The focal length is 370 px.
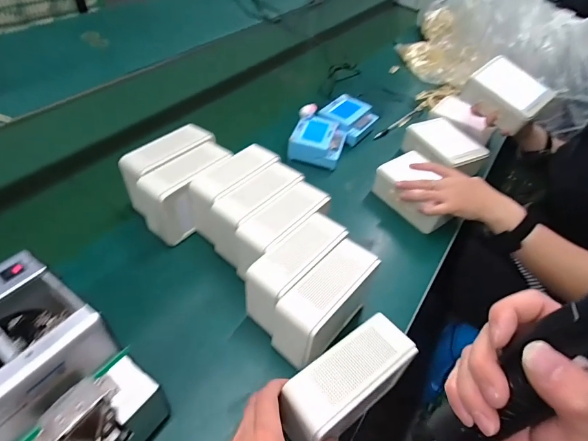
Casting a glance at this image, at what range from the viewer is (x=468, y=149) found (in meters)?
0.727

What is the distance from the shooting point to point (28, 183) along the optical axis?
640 mm

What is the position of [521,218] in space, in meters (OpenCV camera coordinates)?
(0.347, -0.003, 0.561)

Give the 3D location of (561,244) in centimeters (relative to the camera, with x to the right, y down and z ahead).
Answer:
(38.8, 3.4, 53.5)

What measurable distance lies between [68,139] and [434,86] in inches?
37.42

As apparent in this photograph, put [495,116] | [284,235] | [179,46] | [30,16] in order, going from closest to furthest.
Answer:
[284,235] < [495,116] < [179,46] < [30,16]

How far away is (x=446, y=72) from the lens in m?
0.993

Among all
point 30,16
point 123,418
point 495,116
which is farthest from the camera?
point 30,16

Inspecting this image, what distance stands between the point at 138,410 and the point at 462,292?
2.370 feet

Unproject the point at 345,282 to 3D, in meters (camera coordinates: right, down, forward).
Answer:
(0.058, 0.071, 0.420)

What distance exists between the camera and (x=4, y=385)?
27.7cm

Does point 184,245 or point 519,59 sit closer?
point 184,245

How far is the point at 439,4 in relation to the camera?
1238mm

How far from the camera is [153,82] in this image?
1.044 m

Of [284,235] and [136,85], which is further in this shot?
[136,85]

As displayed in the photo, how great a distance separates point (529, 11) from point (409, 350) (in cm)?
103.3

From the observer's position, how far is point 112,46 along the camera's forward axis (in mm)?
1054

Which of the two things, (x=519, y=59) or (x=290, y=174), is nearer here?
(x=290, y=174)

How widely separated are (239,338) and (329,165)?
37.6cm

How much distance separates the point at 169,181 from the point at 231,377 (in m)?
0.273

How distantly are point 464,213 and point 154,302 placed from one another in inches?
19.03

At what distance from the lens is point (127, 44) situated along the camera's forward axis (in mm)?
1069

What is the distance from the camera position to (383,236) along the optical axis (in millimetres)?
675
